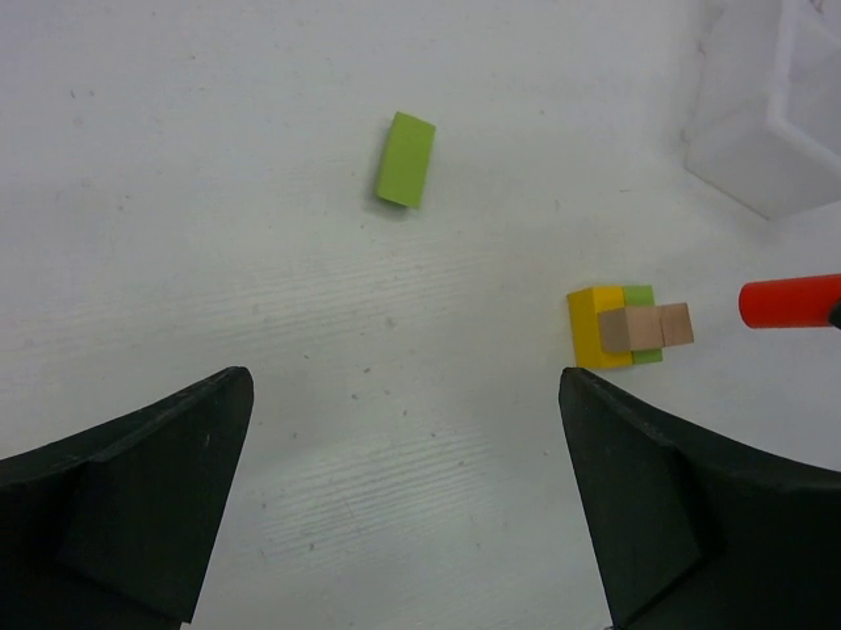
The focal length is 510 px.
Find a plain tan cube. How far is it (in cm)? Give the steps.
Position in the image: (628, 328)
Edges: (599, 332), (660, 325)
Size in the image = √((660 - 599)² + (332 - 325)²) = 61 px
Actual size ≈ 3.4 cm
Depth = focal length · actual size / size in the image = 510 · 3.4 / 61 = 28.4 cm
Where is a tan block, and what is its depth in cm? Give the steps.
Position in the image: (676, 322)
Edges: (674, 305), (679, 344)
Size in the image = √((679 - 674)² + (344 - 305)²) = 39 px
Actual size ≈ 2.3 cm
Depth = focal length · actual size / size in the image = 510 · 2.3 / 39 = 30.1 cm
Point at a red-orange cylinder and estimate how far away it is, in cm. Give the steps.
Position in the image: (795, 302)
Edges: (789, 280), (792, 327)
Size in the image = √((792 - 789)² + (327 - 280)²) = 47 px
Actual size ≈ 2.3 cm
Depth = focal length · actual size / size in the image = 510 · 2.3 / 47 = 25.0 cm
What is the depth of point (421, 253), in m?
0.296
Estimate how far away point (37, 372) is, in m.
0.220
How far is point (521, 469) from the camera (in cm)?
30.2
